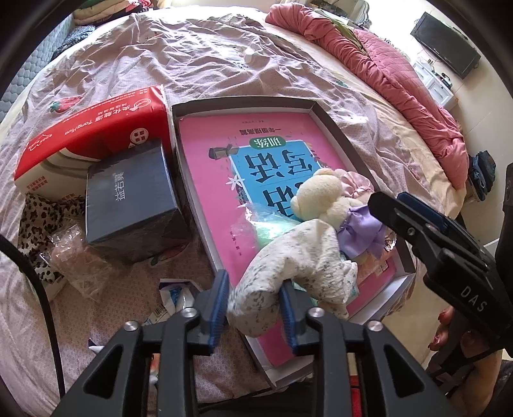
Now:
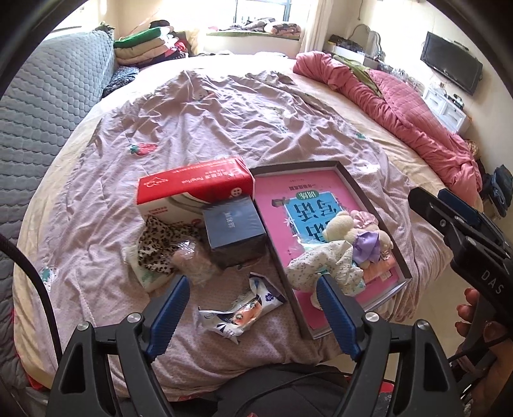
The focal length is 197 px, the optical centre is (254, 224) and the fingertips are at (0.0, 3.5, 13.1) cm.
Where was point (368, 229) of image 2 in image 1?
[364, 200]
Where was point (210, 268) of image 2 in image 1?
[102, 270]
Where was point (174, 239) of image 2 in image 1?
[63, 224]
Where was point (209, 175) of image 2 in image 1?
[102, 116]
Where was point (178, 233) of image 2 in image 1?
[67, 213]
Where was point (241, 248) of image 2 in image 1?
[140, 235]
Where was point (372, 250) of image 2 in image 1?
[374, 236]
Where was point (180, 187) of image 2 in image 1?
[60, 142]
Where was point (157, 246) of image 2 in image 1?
[39, 239]
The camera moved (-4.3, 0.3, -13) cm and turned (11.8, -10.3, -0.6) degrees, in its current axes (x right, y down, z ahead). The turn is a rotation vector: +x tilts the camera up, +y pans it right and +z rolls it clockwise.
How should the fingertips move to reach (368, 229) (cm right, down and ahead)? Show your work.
In image 1: (364, 200)
Lens distortion: too large to triangulate
Depth ≈ 30.2 cm
Right of the camera ≈ 19.9 cm
Down from the camera ≈ 1.0 cm
Offset = (right, down, depth) - fingertips = (19.9, 1.0, 30.2) - (0.0, 3.5, 13.1) = (19.9, -2.5, 17.1) cm
If I closed now, would that point be between the fingertips? no
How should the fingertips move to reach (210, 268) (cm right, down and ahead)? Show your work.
In image 1: (102, 270)
Lens distortion: too large to triangulate
Depth ≈ 26.7 cm
Right of the camera ≈ -6.2 cm
Down from the camera ≈ 6.3 cm
Offset = (right, down, depth) - fingertips = (-6.2, 6.3, 26.7) - (0.0, 3.5, 13.1) = (-6.2, 2.8, 13.6) cm
If I closed now, would that point be between the fingertips? no
